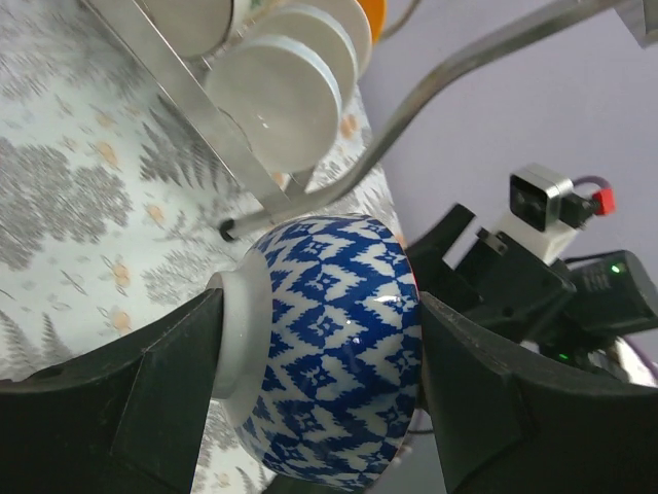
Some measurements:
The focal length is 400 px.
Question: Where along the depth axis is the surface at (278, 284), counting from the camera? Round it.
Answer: 13 centimeters

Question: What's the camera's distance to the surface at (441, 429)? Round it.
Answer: 11 centimeters

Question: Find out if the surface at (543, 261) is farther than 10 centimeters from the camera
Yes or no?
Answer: yes

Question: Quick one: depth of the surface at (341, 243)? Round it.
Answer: 13 centimeters

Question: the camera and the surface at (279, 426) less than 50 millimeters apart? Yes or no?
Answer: no

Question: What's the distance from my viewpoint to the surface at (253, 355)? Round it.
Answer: 13 centimeters

